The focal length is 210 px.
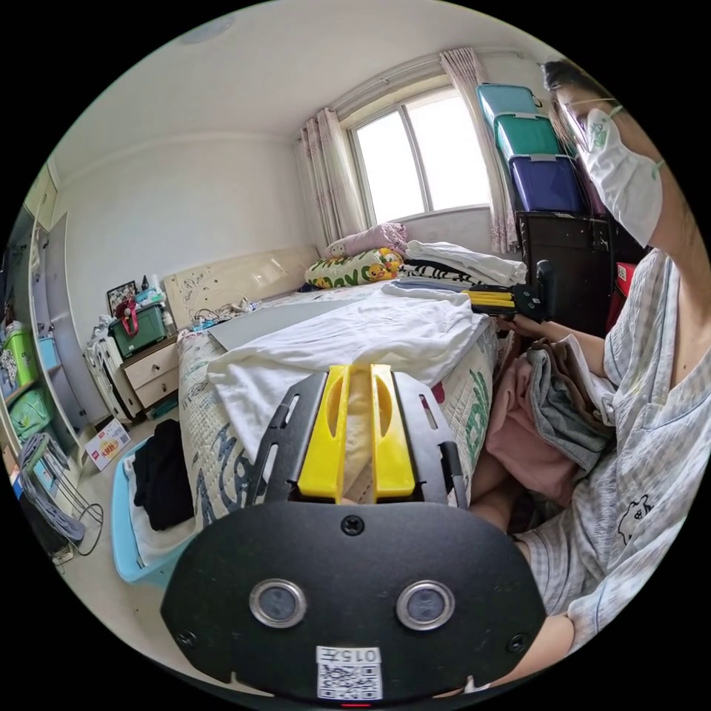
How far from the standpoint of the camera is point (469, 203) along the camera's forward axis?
2029 mm

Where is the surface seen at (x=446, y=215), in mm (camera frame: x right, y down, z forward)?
(1198, -1951, 2206)

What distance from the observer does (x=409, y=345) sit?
0.31 meters

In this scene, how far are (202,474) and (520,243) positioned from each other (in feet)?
9.10

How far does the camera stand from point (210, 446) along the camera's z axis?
0.24 metres

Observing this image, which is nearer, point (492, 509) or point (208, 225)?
point (492, 509)

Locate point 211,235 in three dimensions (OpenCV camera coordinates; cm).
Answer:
(-229.2, -198.8, 241.3)

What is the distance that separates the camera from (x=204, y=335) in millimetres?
1602

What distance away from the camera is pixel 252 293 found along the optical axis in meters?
3.08

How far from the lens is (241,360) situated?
18.04 inches

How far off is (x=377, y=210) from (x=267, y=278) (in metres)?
2.26

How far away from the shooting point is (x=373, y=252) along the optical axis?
89.04 inches

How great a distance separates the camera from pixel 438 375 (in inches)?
11.72

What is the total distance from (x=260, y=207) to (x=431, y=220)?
9.448ft

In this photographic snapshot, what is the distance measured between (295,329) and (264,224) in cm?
364.6

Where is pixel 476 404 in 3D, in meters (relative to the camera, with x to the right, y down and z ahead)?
(0.243, 0.086, 0.376)

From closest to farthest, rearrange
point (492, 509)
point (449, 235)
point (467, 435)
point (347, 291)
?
point (467, 435)
point (492, 509)
point (347, 291)
point (449, 235)

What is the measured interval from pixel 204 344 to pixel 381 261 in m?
2.00

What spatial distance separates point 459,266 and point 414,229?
226.5cm

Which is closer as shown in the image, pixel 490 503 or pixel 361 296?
pixel 490 503

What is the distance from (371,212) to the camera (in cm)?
305.7

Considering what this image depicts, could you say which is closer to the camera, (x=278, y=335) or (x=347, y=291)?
(x=278, y=335)

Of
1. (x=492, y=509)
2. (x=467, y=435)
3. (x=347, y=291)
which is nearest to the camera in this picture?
(x=467, y=435)
